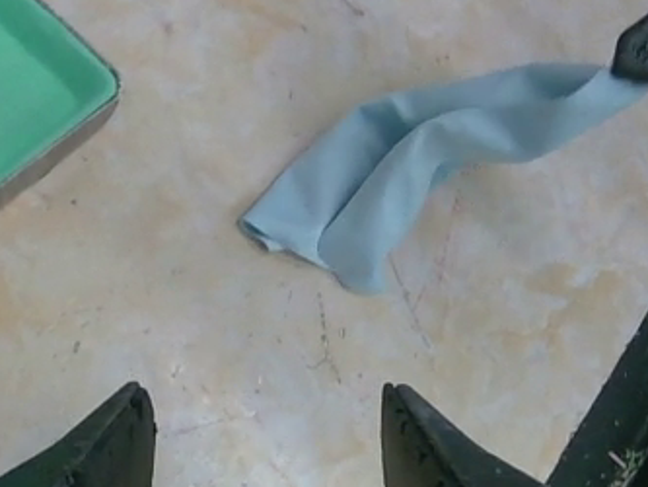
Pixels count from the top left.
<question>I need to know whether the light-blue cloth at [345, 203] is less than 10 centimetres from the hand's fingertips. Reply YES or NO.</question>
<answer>NO</answer>
